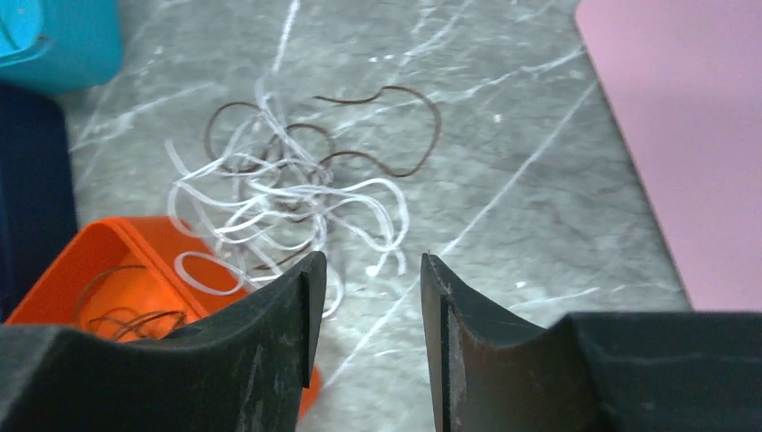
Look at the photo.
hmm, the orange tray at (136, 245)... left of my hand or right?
left
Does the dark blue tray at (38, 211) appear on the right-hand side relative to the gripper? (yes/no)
No.
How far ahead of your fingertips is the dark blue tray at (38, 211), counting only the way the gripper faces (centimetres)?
10.4
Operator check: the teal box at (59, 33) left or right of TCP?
left
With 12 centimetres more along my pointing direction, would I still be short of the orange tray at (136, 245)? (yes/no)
No.
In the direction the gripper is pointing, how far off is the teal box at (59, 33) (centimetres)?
17.8
